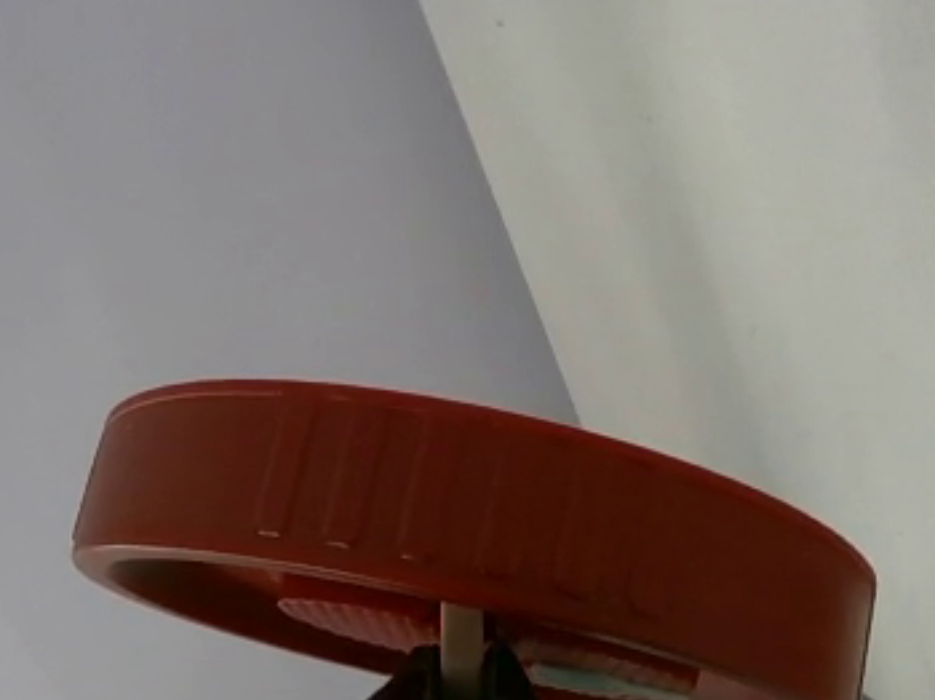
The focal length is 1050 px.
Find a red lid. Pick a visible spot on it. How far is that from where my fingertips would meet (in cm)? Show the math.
Where the fingertips would meet: pixel (465, 648), depth ≈ 14.9 cm
Red lid: pixel (305, 516), depth ≈ 11.1 cm
Forward = object depth - fingertip depth = 11.1 - 14.9 = -3.8 cm
Right of the fingertips ≈ -1.6 cm
Down from the fingertips ≈ -1.9 cm
Straight-line distance = sqrt(forward^2 + right^2 + down^2) = sqrt((-3.8)^2 + (-1.6)^2 + (-1.9)^2) = 4.5 cm
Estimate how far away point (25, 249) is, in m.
0.710
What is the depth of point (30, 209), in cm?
70.5
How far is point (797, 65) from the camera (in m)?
0.348
